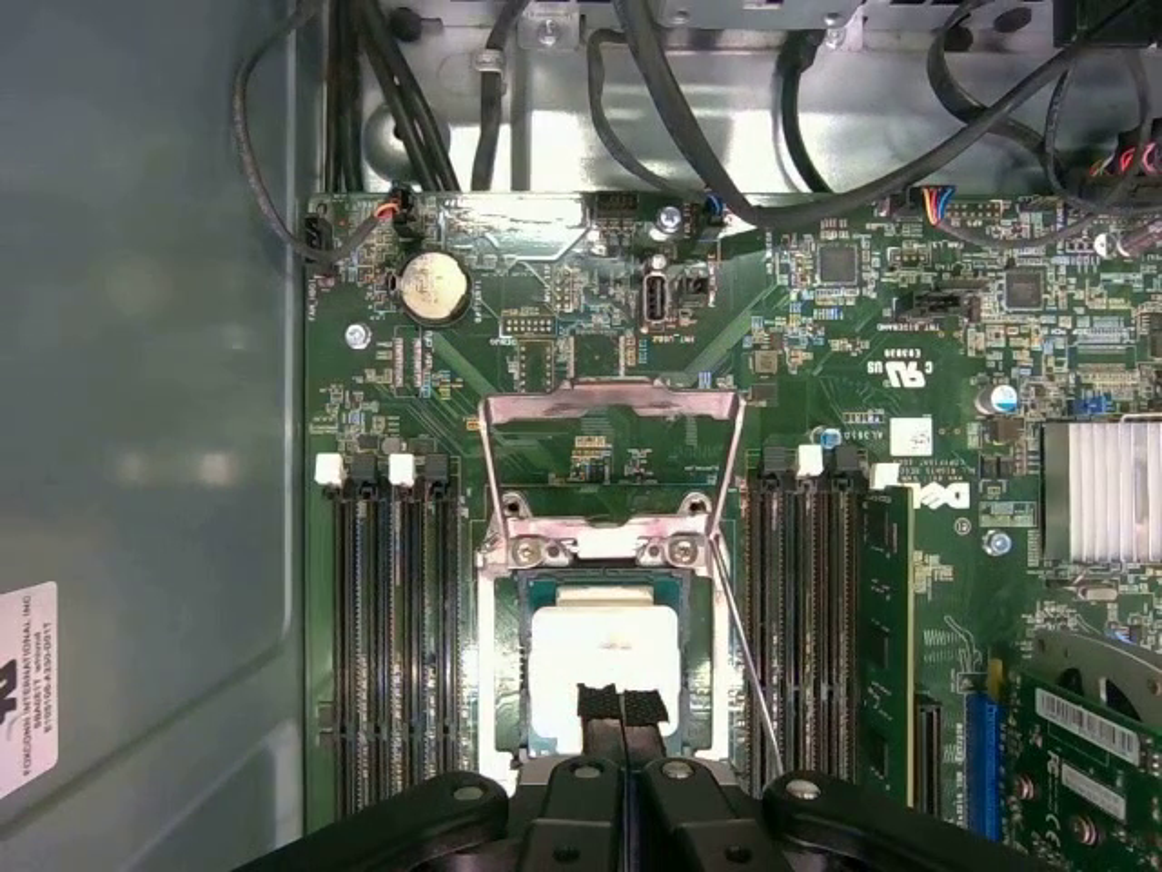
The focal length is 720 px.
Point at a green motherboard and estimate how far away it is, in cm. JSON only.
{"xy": [527, 358], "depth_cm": 22.2}
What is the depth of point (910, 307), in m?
0.22
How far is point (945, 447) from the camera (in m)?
0.22
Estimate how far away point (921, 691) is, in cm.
22.2
